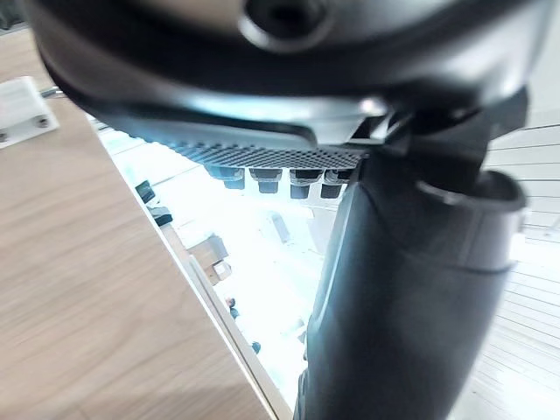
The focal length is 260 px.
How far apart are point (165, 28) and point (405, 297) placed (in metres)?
0.06

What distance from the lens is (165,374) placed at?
0.585 ft

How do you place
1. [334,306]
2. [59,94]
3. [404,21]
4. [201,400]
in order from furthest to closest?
1. [201,400]
2. [59,94]
3. [334,306]
4. [404,21]

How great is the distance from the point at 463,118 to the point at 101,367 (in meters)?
0.22

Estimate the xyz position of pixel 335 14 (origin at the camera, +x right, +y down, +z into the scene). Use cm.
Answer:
(0.6, -2.9, 3.6)

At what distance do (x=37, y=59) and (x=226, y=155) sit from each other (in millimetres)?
180

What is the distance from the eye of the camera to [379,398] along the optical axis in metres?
0.06

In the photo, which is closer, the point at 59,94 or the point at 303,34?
the point at 303,34

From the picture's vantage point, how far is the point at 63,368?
0.514 feet

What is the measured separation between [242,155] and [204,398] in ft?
0.63

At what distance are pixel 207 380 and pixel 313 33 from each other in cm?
21.5

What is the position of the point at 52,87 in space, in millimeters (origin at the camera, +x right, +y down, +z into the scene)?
(-146, -83, 157)

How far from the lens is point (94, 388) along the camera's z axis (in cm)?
16.3

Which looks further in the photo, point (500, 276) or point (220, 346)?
point (220, 346)

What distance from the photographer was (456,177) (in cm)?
4.5

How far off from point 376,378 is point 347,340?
0.01 meters

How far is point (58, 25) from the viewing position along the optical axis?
3.6 cm

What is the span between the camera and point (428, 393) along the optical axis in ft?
0.19

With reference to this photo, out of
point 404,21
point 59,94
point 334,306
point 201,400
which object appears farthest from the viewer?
point 201,400

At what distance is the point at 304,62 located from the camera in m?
0.04

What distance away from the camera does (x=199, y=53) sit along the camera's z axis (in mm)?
39

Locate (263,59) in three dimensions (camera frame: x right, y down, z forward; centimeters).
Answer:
(-0.4, -2.5, 3.9)
